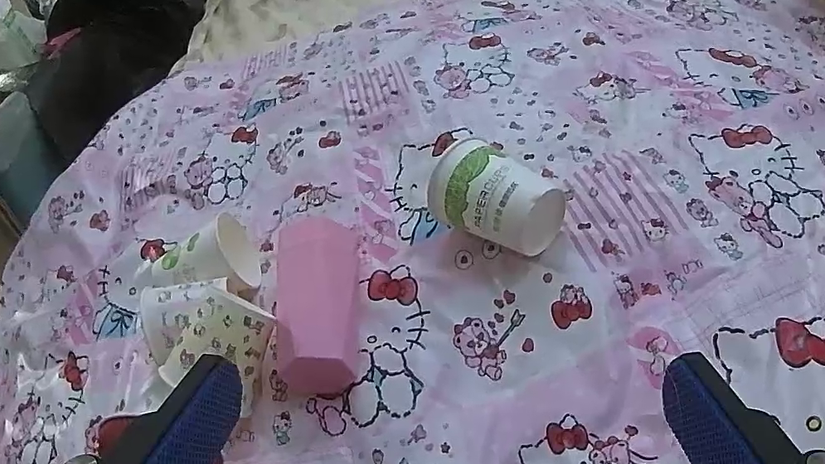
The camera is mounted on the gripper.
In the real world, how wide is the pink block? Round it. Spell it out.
two inches
